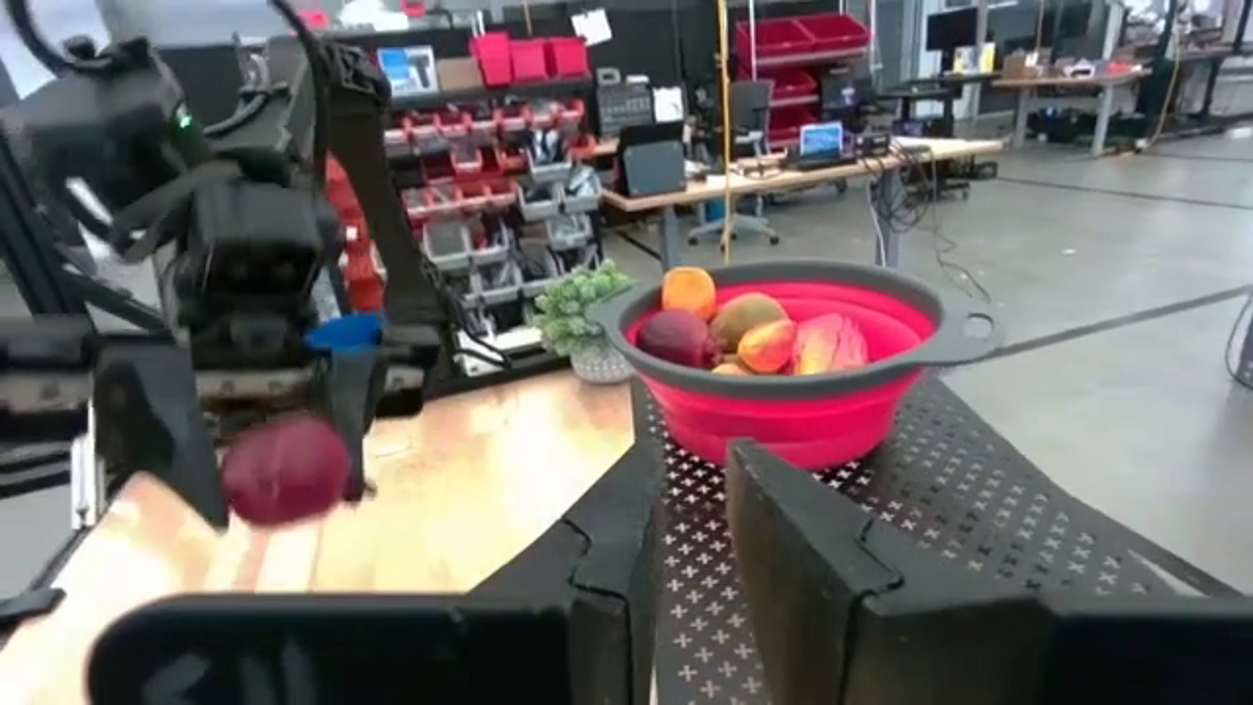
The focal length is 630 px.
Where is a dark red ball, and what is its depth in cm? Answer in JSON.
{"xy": [674, 337], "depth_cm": 36.7}
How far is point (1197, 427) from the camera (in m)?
2.017
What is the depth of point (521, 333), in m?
0.998
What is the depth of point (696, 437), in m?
0.360
